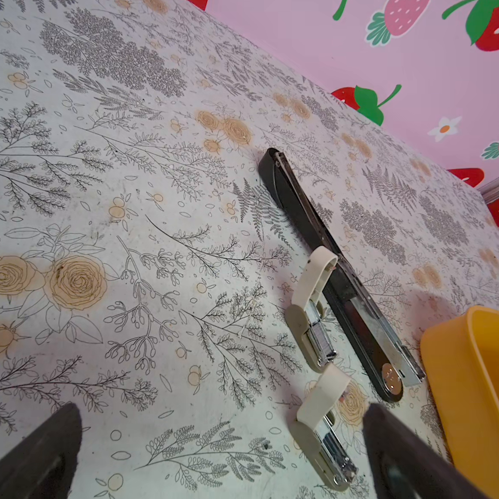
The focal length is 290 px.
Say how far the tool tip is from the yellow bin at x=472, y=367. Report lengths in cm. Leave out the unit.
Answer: 32.4
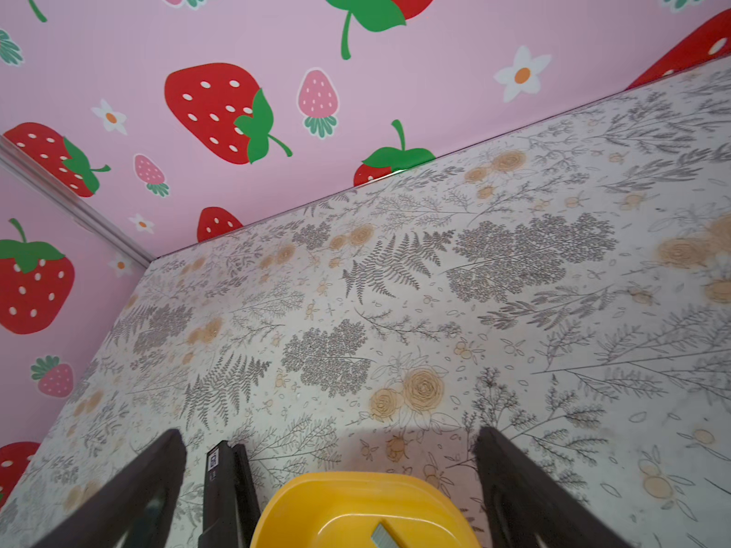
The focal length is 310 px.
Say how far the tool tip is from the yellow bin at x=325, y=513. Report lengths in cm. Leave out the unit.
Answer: 22.2
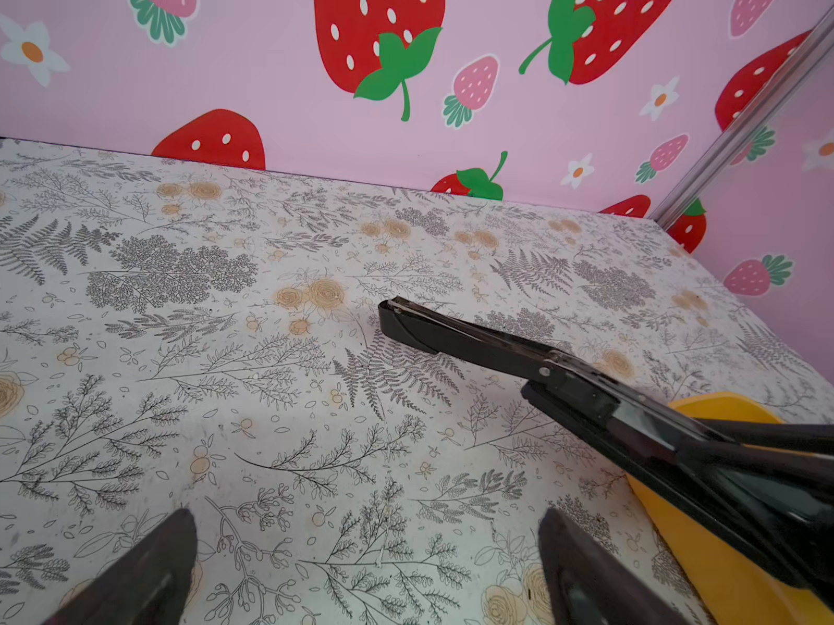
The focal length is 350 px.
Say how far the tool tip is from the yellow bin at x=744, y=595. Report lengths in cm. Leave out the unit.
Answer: 32.7
